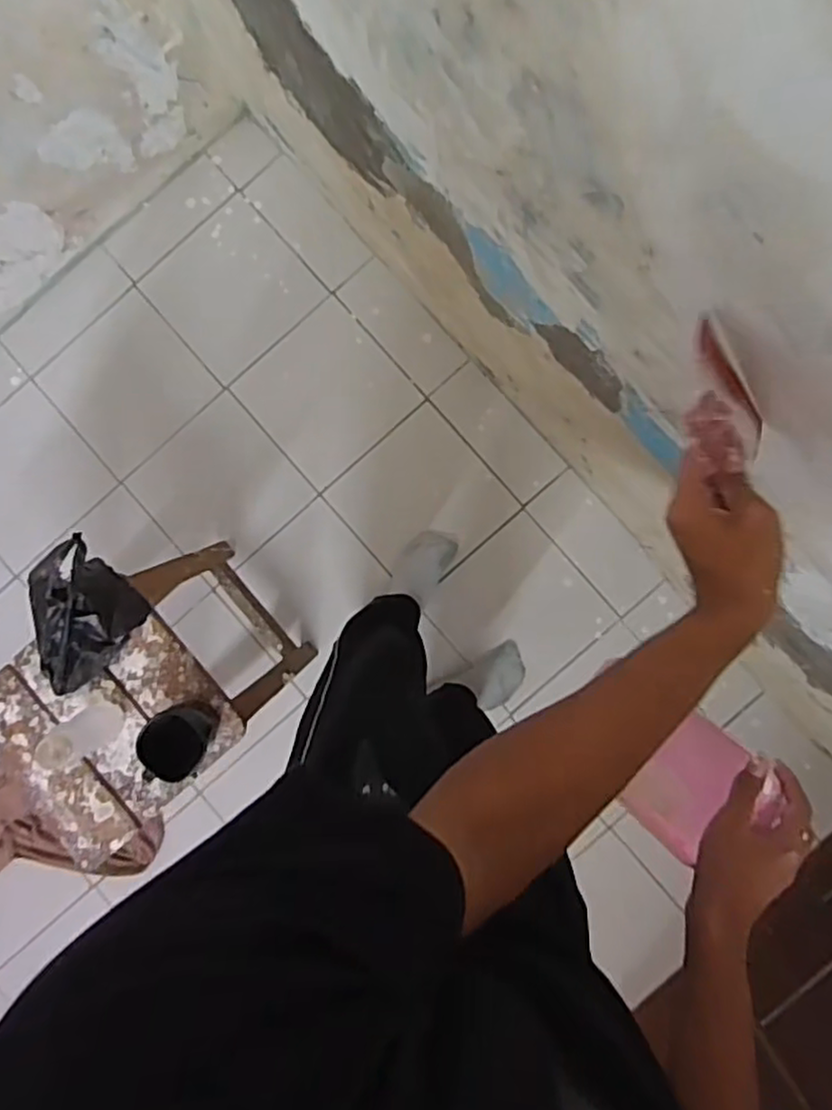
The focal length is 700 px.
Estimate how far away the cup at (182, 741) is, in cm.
91.5
